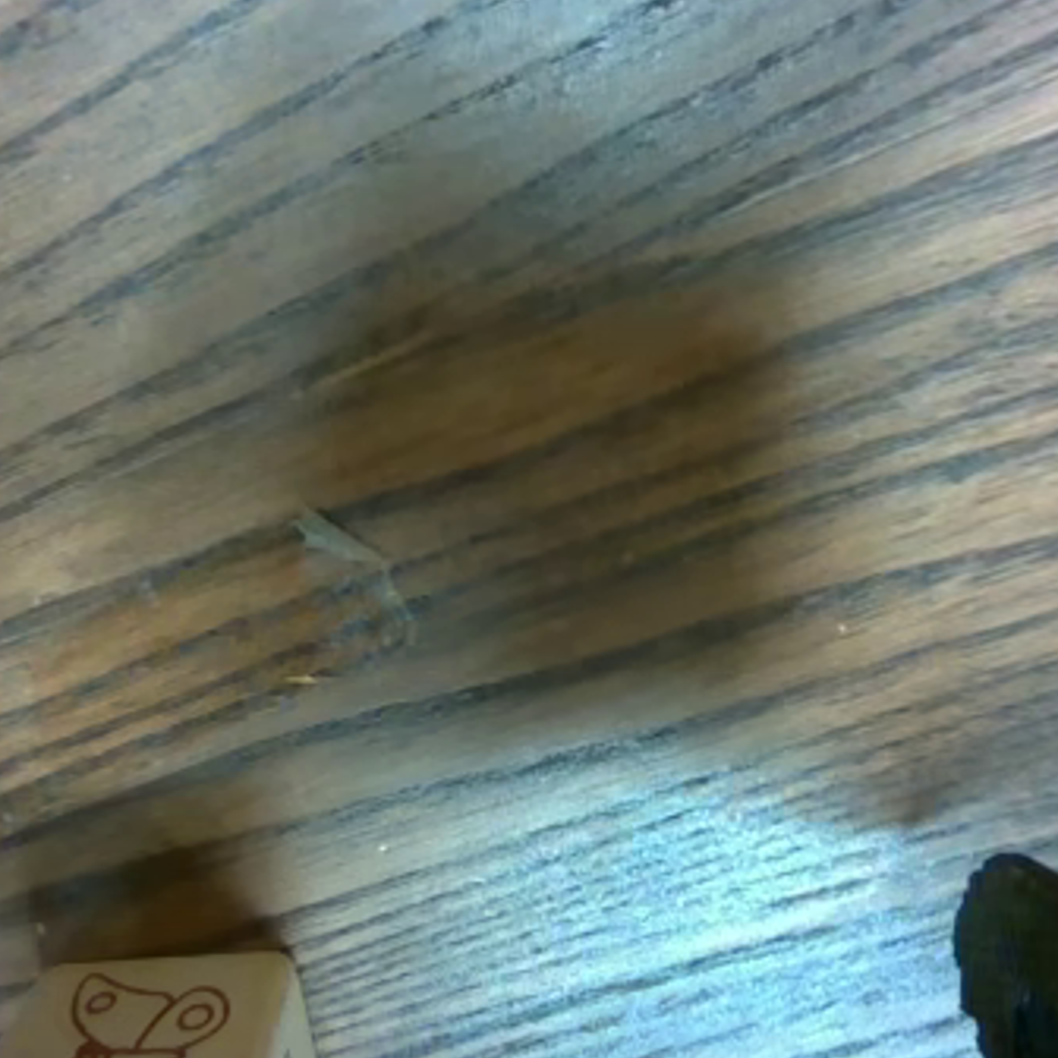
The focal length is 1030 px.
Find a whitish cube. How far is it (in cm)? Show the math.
Pixel: (155, 1034)
Edges: (11, 1024), (307, 1024)
Apparent size = 307 - 11 = 296 px
True size: about 3.1 cm
Depth = focal length * true size / apparent size = 1030 * 3.1 / 296 = 10.8 cm
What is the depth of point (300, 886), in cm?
11.2
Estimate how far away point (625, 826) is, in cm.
10.8
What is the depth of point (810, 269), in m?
0.092
